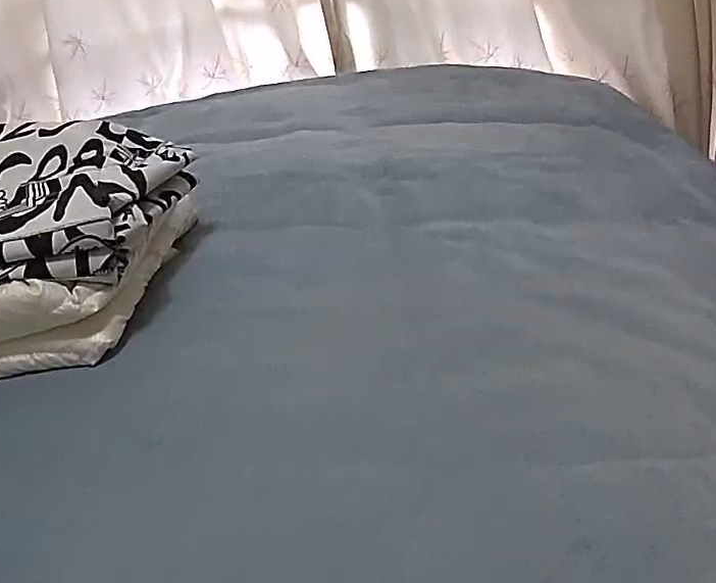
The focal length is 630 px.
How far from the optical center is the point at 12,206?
518 mm

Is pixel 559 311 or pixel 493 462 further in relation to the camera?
pixel 559 311

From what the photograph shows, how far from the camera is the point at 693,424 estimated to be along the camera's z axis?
0.39m

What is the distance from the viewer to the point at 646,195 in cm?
71.2

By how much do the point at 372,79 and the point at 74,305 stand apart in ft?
3.03

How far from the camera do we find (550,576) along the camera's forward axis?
29.9cm

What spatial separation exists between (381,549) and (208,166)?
65.8cm

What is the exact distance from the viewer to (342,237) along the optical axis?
651 millimetres

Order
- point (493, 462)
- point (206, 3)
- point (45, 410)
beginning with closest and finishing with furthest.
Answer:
1. point (493, 462)
2. point (45, 410)
3. point (206, 3)

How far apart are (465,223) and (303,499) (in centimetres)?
39.3

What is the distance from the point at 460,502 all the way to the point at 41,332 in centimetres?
37.6

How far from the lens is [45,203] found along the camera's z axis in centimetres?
51.2

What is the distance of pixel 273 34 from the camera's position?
4.304ft

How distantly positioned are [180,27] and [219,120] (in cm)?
36.5

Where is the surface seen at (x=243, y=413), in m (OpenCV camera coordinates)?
(-0.080, 0.085, 0.428)

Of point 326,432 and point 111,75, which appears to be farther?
point 111,75

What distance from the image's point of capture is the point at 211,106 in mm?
1193

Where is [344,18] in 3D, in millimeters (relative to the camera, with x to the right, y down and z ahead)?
(-4, -614, 1309)

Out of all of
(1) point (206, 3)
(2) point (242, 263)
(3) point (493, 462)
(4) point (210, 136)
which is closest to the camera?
(3) point (493, 462)

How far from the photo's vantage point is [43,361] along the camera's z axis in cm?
49.3

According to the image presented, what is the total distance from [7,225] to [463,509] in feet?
1.43

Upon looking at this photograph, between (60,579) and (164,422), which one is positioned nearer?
(60,579)

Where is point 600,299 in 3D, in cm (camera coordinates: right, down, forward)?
(21.5, -0.3, 52.7)
